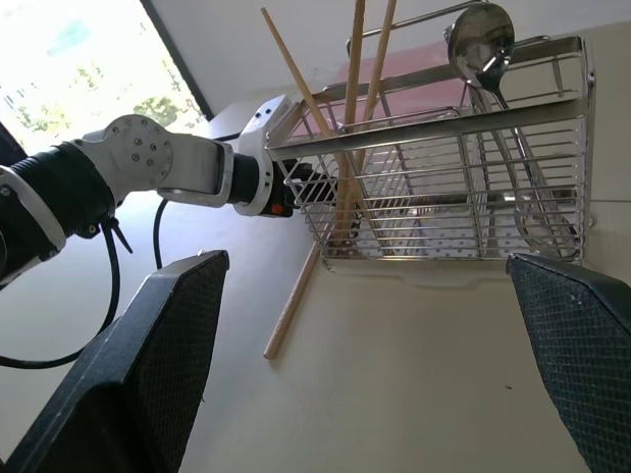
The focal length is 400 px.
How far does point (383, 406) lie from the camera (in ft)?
0.860

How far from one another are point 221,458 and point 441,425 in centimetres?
15.0

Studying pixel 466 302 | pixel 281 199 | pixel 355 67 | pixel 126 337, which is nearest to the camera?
pixel 126 337

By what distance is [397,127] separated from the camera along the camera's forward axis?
0.248 meters

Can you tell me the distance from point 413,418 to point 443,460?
30mm

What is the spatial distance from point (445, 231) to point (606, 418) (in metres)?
0.299

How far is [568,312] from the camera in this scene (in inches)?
3.03

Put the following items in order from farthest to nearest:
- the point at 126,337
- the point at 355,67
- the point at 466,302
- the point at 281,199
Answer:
1. the point at 281,199
2. the point at 466,302
3. the point at 355,67
4. the point at 126,337

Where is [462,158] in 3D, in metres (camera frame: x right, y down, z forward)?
(0.091, -0.049, 0.252)

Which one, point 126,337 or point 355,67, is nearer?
point 126,337

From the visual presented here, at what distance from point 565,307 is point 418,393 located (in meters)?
0.202

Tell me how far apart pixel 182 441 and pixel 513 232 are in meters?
0.309

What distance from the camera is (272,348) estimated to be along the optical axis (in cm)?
33.1

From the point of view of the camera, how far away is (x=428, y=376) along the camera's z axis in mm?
265

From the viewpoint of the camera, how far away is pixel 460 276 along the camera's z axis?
0.318 meters

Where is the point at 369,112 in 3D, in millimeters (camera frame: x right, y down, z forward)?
(42, -97, 316)

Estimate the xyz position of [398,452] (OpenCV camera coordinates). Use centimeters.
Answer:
(4.9, 12.7, 23.6)

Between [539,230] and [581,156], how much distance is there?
7.7 cm

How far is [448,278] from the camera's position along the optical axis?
0.320m

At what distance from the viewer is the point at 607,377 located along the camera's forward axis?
6.7 centimetres

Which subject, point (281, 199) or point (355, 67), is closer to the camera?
point (355, 67)

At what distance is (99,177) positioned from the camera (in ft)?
0.881
